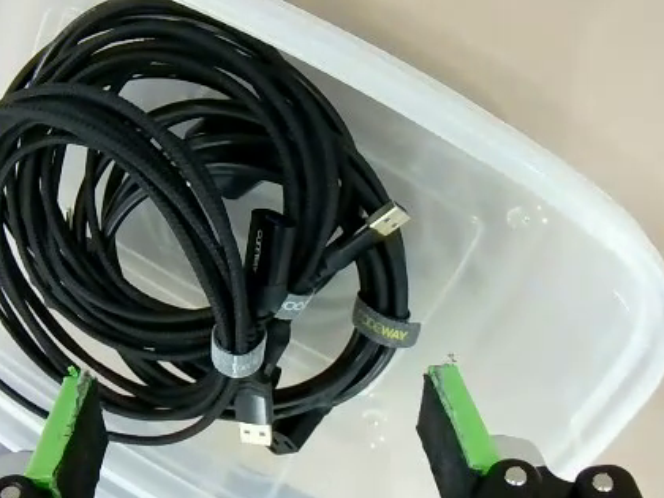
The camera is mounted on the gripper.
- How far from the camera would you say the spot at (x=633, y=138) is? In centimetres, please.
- 23.4 cm.
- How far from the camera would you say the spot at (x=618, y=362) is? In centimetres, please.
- 16.0 cm.
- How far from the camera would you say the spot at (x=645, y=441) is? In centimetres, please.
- 29.6 cm.
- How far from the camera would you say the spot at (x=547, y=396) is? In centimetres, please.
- 29.5 cm.
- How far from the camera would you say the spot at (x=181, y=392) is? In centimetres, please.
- 23.3 cm.
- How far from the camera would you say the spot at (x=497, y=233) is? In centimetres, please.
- 26.2 cm.
